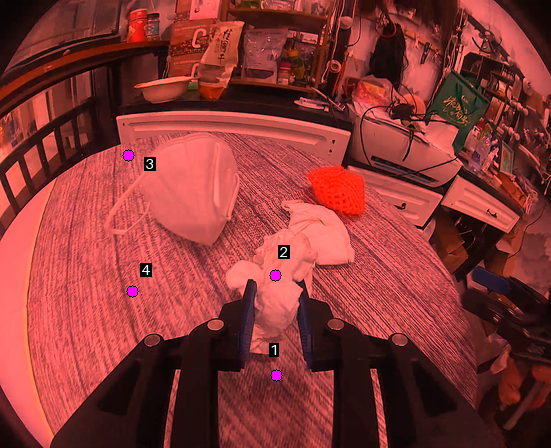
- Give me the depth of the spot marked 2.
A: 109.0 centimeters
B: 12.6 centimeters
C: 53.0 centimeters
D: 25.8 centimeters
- B
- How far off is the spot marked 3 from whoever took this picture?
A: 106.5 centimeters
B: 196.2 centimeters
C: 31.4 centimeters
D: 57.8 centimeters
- C
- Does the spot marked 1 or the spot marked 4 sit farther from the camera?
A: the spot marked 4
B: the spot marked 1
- A
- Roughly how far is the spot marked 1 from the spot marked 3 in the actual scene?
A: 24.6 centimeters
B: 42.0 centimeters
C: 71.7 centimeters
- B
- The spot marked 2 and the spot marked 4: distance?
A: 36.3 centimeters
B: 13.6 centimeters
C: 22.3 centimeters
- B
